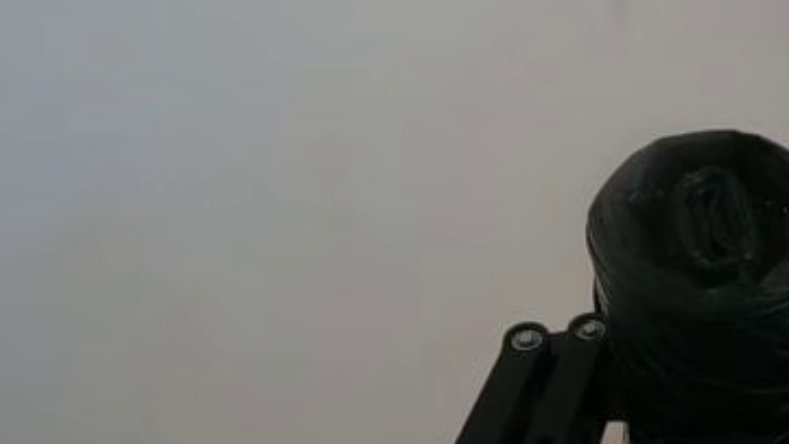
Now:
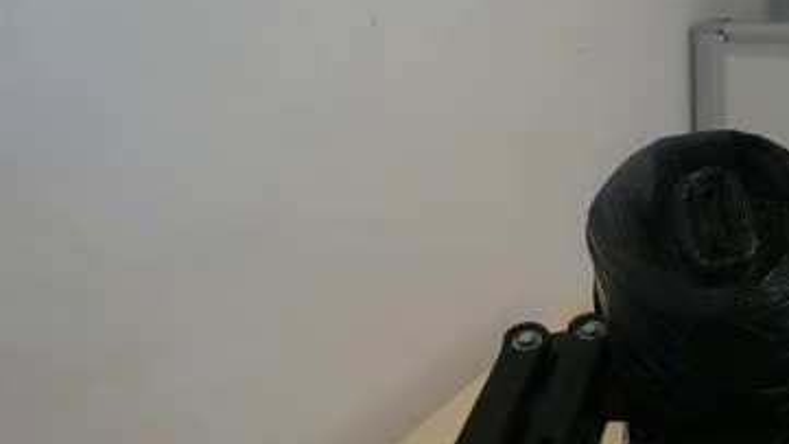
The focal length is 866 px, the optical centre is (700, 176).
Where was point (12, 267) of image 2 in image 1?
[403, 275]
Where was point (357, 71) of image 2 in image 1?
[613, 99]
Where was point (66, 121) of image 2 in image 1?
[424, 166]
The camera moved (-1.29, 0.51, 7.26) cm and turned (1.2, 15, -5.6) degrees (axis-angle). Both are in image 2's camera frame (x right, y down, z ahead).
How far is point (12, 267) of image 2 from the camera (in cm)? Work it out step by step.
In image 1: (403, 275)
Lens distortion: too large to triangulate
Depth by eye ~ 31.8 cm
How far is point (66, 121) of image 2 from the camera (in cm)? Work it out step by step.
In image 1: (424, 166)
Lens distortion: too large to triangulate
Depth by eye ~ 33.2 cm
